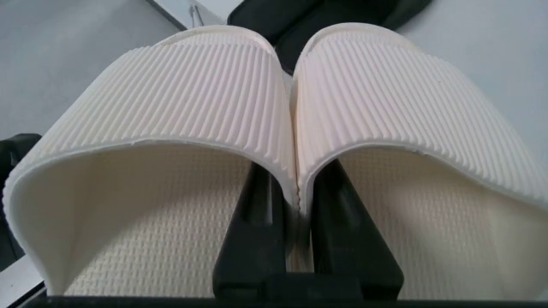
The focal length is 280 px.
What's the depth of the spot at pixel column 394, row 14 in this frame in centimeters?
It's about 33.6 centimeters away.
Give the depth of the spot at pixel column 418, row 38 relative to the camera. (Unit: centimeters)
I'd estimate 33.8 centimeters.
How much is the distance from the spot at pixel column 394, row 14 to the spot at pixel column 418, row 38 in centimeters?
4.1 centimeters
